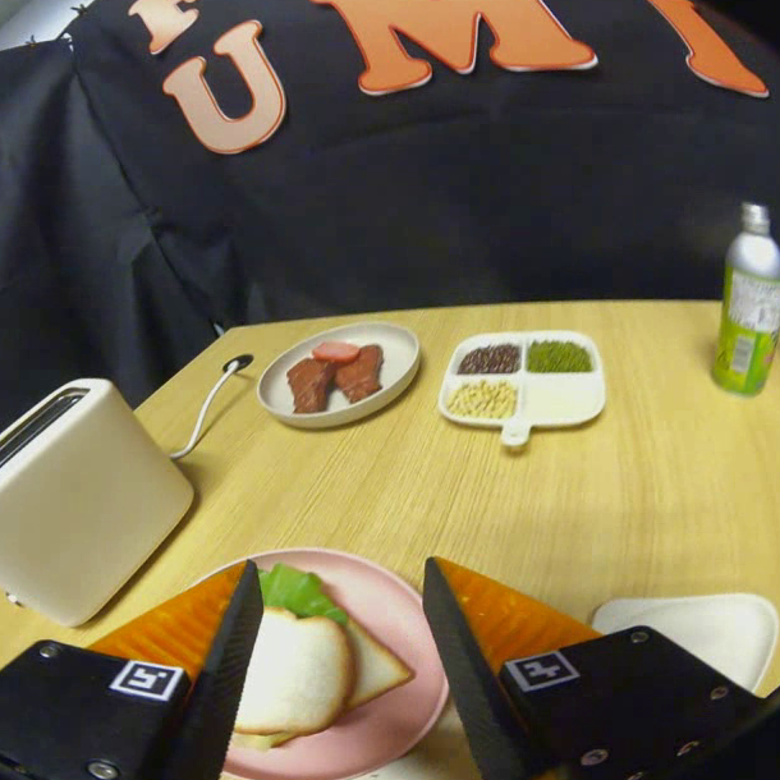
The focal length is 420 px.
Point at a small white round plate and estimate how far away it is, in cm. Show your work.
Position in the image: (368, 333)
Edge pixels: (262, 404), (418, 347)
Apparent size = √((418 - 262)² + (404 - 347)²) = 166 px
Actual size ≈ 20.4 cm
Depth = focal length × actual size / apparent size = 420 × 20.4 / 166 = 51.6 cm
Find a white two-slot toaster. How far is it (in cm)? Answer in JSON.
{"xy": [62, 505], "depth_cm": 25.8}
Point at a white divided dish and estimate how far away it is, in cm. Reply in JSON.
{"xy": [556, 397], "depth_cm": 33.9}
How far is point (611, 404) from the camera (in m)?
0.32
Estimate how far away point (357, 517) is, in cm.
31.8
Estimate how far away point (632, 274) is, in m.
0.50
